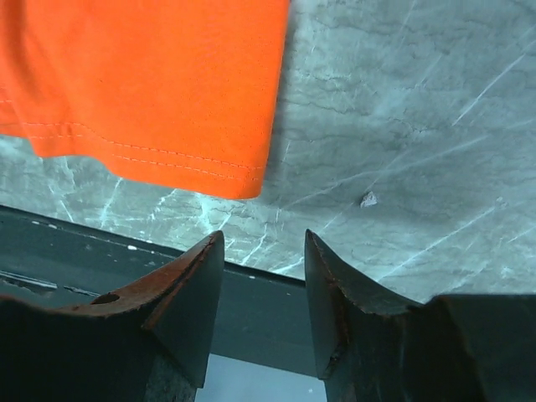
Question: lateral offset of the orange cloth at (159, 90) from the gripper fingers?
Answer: Left by 4.1 centimetres

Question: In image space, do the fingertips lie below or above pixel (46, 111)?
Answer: Below

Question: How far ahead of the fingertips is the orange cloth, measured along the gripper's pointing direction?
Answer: Approximately 3.5 centimetres

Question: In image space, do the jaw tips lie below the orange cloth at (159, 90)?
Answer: Yes

